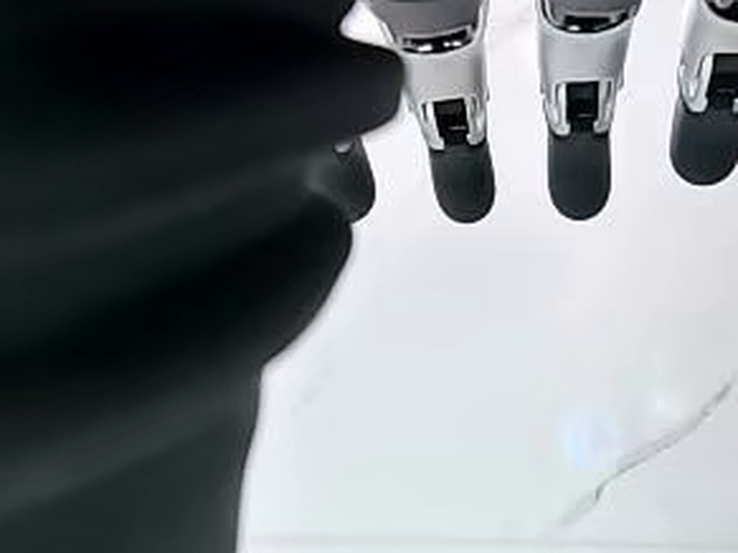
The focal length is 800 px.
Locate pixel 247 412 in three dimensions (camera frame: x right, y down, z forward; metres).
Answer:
(-0.010, 0.012, 0.076)

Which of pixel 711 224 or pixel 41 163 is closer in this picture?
pixel 41 163

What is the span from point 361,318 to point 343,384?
0.06 meters

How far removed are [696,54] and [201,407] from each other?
0.12 metres

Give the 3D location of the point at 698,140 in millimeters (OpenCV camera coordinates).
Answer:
(70, -28, 160)

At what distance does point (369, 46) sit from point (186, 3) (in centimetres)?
1.9

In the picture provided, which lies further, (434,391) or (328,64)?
(434,391)

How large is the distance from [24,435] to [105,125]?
2.3cm

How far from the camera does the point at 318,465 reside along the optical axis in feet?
2.41

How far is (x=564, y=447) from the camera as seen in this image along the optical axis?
65.7cm

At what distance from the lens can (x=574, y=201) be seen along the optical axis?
0.18 metres

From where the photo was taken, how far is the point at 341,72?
6.5 cm

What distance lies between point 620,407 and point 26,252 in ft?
2.09

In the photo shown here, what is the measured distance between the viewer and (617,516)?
63.8 centimetres

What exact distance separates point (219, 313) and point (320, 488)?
689mm

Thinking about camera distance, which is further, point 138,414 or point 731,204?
point 731,204

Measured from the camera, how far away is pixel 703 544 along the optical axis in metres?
0.61

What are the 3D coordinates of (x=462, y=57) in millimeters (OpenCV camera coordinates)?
(16, -38, 134)

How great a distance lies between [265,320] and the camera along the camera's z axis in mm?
69

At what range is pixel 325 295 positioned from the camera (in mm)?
76

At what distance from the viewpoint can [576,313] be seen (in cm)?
66.4
